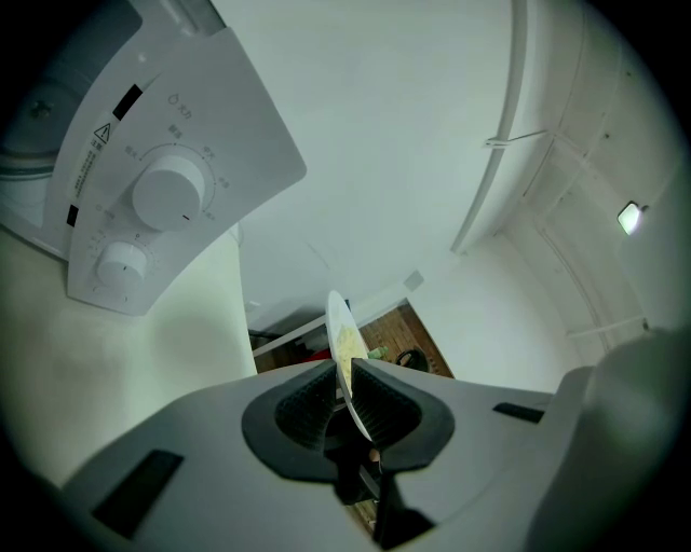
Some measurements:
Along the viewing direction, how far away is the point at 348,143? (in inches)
17.9 in

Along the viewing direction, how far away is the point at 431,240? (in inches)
50.7 in

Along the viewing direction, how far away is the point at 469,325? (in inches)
62.3 in

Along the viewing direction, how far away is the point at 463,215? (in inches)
45.5 in

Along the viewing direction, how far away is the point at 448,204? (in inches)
37.5 in

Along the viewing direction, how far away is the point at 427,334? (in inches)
67.1 in

